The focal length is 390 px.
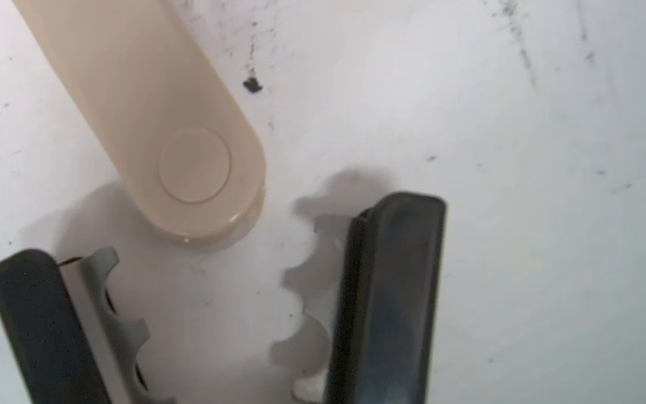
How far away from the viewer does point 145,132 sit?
0.277 feet

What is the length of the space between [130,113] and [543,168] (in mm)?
111

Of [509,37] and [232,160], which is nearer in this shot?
[232,160]

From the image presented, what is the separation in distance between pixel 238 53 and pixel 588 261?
11.1 centimetres

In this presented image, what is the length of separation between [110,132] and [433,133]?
8.8 cm

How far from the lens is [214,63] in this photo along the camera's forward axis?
116mm

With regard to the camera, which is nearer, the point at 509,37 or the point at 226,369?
the point at 226,369

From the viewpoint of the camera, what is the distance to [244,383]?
10.0 cm

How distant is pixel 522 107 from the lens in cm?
12.8

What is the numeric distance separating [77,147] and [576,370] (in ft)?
0.488

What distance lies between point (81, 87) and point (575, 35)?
0.136m

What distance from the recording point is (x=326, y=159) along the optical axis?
0.379 feet

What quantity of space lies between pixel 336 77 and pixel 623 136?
0.080 meters

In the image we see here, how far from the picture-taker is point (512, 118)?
4.99 inches

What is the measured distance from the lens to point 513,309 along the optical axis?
0.382 feet

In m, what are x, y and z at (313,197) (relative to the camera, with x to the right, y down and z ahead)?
(-0.004, -0.001, 0.113)

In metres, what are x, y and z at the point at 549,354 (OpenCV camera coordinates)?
(0.058, 0.038, 0.116)

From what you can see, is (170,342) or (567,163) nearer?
(170,342)

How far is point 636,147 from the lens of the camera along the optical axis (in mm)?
131

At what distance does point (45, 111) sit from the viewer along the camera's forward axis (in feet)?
0.339

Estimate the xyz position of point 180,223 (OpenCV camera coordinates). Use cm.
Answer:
(-3.2, 0.4, 8.2)
